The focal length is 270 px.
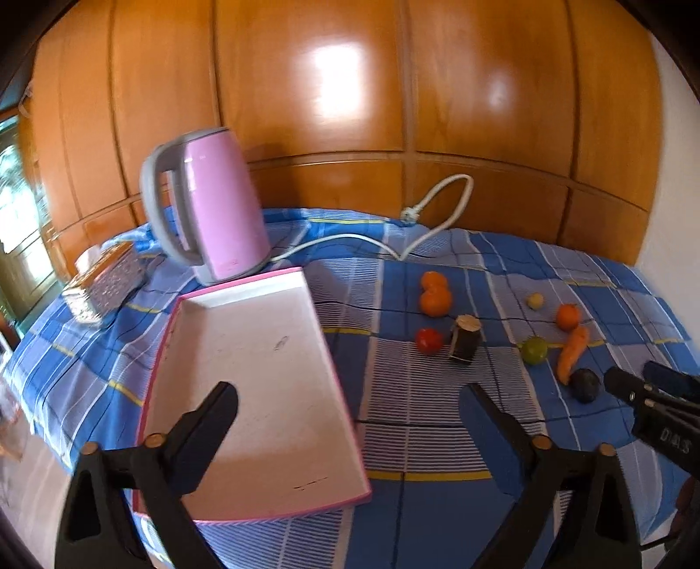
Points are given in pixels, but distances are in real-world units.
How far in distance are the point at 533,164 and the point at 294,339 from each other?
0.567 meters

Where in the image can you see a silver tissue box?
(105, 280)

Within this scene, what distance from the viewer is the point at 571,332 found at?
277 mm

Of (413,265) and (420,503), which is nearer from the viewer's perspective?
(420,503)

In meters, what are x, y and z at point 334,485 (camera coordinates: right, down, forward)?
(-0.010, 0.134, 0.167)

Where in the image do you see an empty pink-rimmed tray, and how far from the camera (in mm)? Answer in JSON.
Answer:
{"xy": [258, 385], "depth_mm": 246}

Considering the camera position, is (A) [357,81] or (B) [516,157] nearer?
(A) [357,81]

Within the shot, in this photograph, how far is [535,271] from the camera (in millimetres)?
393

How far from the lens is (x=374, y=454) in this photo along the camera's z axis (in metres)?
0.189

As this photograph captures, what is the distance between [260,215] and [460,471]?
17.03 inches

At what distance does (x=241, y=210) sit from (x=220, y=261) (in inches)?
3.21

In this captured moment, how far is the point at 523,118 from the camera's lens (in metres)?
0.348

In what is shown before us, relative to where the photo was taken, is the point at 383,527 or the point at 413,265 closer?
the point at 383,527

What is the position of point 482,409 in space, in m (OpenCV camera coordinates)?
(0.048, 0.037, 0.082)

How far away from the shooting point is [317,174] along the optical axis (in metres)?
0.496

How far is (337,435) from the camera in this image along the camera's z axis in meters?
0.203

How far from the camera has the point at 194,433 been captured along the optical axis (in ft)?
0.224

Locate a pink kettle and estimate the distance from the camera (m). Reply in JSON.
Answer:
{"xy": [210, 206], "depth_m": 0.322}

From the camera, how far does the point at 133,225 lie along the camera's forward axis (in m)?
0.606

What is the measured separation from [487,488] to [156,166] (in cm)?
47.2
